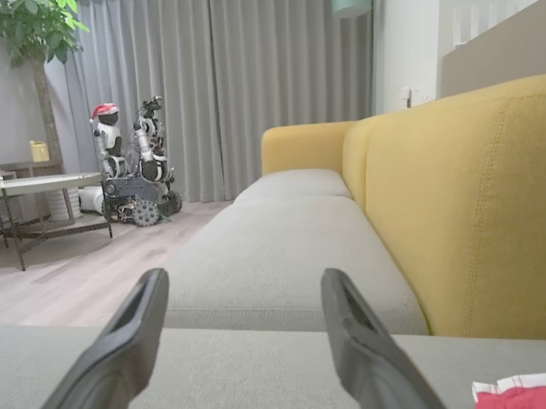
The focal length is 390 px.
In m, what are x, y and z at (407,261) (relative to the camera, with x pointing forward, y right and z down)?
(0.828, 0.280, 0.120)

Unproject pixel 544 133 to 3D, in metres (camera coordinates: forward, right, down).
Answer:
(0.519, 0.338, -0.087)

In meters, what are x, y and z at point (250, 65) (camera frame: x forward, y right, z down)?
(3.717, -0.210, -1.263)

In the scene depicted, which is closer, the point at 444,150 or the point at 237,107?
the point at 444,150

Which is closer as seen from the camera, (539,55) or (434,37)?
(539,55)

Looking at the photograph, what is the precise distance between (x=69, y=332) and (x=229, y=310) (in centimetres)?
25.6

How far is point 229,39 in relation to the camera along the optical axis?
3.70 metres

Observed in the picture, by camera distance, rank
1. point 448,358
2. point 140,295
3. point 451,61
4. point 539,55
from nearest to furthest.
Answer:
point 140,295
point 448,358
point 539,55
point 451,61

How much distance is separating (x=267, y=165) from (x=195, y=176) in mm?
1187

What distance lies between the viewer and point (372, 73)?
3609mm

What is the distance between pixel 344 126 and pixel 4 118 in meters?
2.65

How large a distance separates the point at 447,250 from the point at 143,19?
154.02 inches

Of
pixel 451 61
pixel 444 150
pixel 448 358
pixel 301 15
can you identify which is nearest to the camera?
pixel 448 358

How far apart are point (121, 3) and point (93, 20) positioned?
0.33 meters

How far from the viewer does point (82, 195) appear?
3.51 meters

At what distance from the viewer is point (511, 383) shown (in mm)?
321

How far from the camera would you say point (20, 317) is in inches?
54.90

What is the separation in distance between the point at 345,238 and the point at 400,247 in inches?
5.08

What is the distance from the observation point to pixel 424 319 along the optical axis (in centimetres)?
67.3

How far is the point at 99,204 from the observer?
3406 millimetres

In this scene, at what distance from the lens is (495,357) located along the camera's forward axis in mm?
416

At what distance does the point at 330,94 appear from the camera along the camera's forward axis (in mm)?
3679

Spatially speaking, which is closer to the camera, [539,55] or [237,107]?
[539,55]
